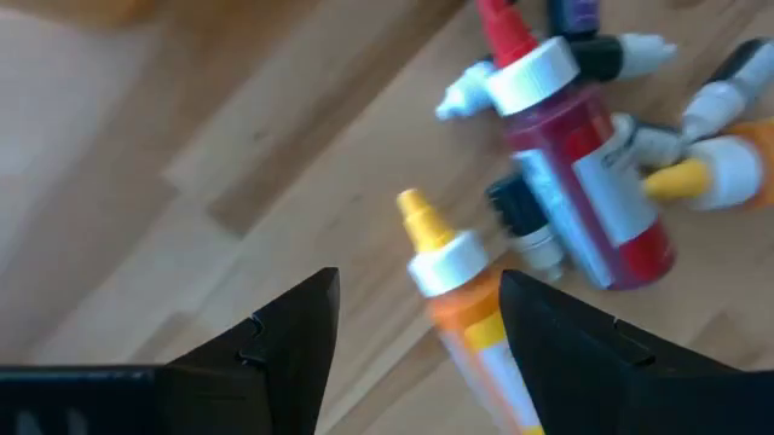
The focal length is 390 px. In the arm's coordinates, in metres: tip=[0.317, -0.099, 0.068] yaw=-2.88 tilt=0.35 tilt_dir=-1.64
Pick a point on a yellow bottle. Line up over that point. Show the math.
Yellow bottle: pixel (455, 277)
Where the gripper would land: (395, 261)
Offset right in the image ≈ 0.018 m
Offset up in the image ≈ -0.003 m
Image right, in the arm's axes = (cos(yaw), sin(yaw)) = (cos(-2.88), sin(-2.88)) = (-0.966, -0.259)
Image up, in the arm's axes = (-sin(yaw), cos(yaw)) = (0.259, -0.966)
Move = offset right × image right + offset up × image up = 0.018 × (-0.966, -0.259) + (-0.003) × (0.259, -0.966) = (-0.018, -0.002) m
New position = tip + move = (0.317, -0.099) + (-0.018, -0.002) = (0.299, -0.101) m
Length of the move = √((-0.018)² + (-0.002)²) = 0.018 m
Lined up to begin with (within 0.02 m)? 0.018 < 0.02, so yes
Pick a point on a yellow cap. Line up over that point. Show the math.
Yellow cap: pixel (431, 233)
Where the gripper would land: (395, 261)
Offset right in the image ≈ 0.011 m
Offset up in the image ≈ 0.014 m
Image right, in the arm's axes = (cos(yaw), sin(yaw)) = (cos(-2.88), sin(-2.88)) = (-0.966, -0.259)
Image up, in the arm's axes = (-sin(yaw), cos(yaw)) = (0.259, -0.966)
Move = offset right × image right + offset up × image up = 0.011 × (-0.966, -0.259) + 0.014 × (0.259, -0.966) = (-0.007, -0.016) m
New position = tip + move = (0.317, -0.099) + (-0.007, -0.016) = (0.310, -0.115) m
Length of the move = √((-0.007)² + (-0.016)²) = 0.017 m
Lined up to begin with (within 0.02 m)? 0.017 < 0.02, so yes
